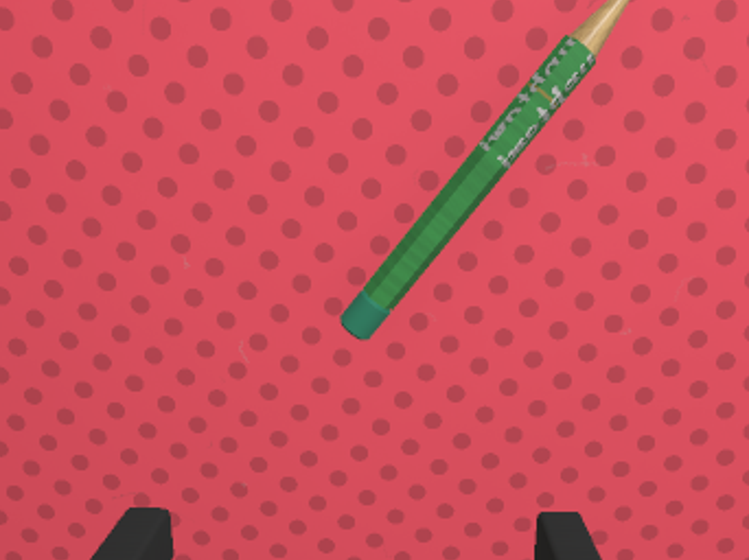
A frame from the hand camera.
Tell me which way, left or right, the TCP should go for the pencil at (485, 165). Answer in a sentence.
The pencil at (485, 165) lies to the gripper's right.
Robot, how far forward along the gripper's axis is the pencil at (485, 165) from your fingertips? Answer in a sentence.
Ignoring sideways offset, the pencil at (485, 165) is ahead of the fingertips along the tool axis by 40 mm.
